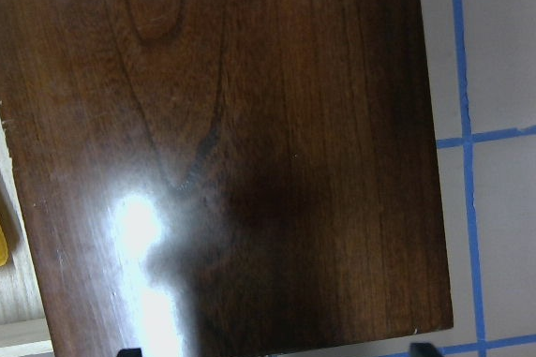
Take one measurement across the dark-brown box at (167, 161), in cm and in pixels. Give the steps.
True span: about 25.7 cm
Edge pixels: (15, 179), (432, 130)
Span in pixels = sqrt((432 - 15)^2 + (179 - 130)^2) = 420 px
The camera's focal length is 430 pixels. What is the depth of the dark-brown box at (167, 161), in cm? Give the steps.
Distance from the camera = focal length * true span / span in pixels = 430 * 25.7 / 420 = 26.3 cm
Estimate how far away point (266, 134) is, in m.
0.27
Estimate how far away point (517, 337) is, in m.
0.50
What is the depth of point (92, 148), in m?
0.27
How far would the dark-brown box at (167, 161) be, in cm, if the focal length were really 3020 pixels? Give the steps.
Distance from the camera = focal length * true span / span in pixels = 3020 * 25.7 / 420 = 184.8 cm
